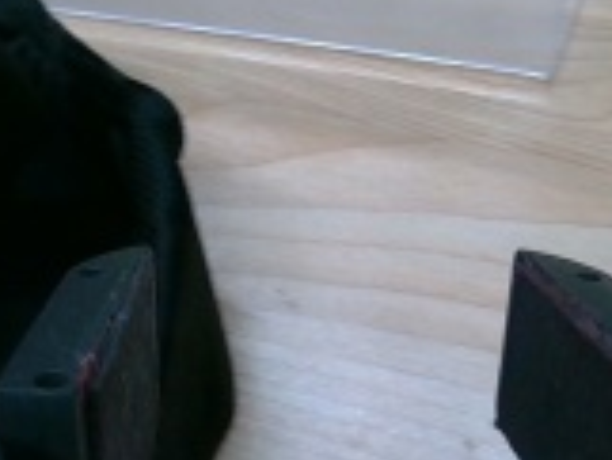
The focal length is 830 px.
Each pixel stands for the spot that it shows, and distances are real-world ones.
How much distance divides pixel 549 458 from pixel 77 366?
0.054 metres

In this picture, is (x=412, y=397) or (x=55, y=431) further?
(x=412, y=397)

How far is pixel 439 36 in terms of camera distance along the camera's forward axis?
21.9cm

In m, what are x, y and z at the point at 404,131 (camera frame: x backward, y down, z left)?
(-0.208, -0.024, -0.024)

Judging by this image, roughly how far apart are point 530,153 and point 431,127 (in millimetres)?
25

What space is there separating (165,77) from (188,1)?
2.3 centimetres

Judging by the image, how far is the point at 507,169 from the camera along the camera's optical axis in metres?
0.196

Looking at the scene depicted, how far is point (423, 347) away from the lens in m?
0.170

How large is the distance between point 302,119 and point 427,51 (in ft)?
0.127

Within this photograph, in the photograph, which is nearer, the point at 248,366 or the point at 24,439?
the point at 24,439

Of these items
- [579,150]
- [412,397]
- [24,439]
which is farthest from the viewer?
[579,150]

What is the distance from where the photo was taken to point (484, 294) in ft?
0.576

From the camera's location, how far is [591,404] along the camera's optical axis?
85 mm

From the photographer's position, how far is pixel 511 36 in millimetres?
213

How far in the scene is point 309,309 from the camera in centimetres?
17.9

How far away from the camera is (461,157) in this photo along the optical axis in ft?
0.657

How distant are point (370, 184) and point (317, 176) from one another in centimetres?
1.3

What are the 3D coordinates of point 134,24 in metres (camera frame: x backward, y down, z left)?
(-0.250, -0.061, 0.052)

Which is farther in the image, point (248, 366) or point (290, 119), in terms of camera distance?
point (290, 119)

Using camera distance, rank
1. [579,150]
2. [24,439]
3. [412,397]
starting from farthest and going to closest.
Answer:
[579,150], [412,397], [24,439]

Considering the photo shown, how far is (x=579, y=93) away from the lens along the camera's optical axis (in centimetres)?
20.9

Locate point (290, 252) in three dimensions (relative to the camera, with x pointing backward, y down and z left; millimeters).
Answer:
(-189, 5, 4)

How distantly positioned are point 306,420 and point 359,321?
0.082 ft
